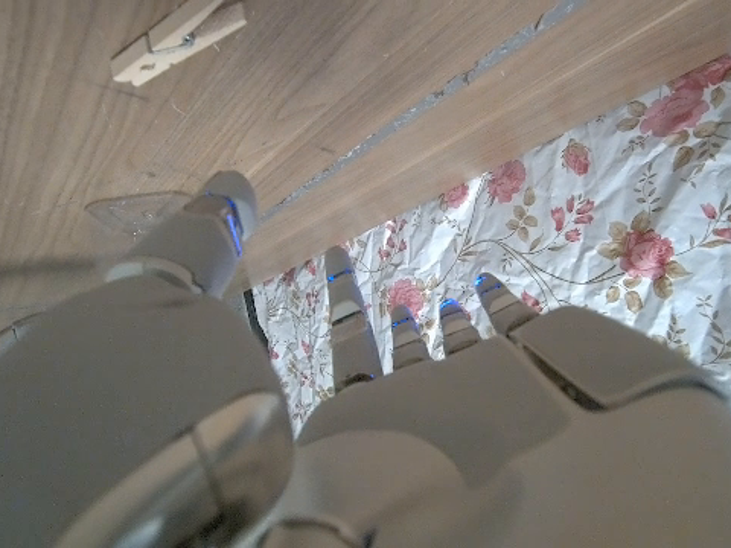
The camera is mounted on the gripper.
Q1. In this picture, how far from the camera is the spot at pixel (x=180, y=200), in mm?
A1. 354 millimeters

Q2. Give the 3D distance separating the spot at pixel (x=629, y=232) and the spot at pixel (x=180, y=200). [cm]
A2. 50.9 centimeters

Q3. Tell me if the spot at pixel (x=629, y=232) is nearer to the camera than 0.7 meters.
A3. yes

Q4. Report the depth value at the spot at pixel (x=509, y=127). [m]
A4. 0.386 meters

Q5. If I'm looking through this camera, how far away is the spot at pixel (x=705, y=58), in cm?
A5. 34.5 centimeters

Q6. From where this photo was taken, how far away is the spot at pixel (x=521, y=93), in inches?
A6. 12.6 inches

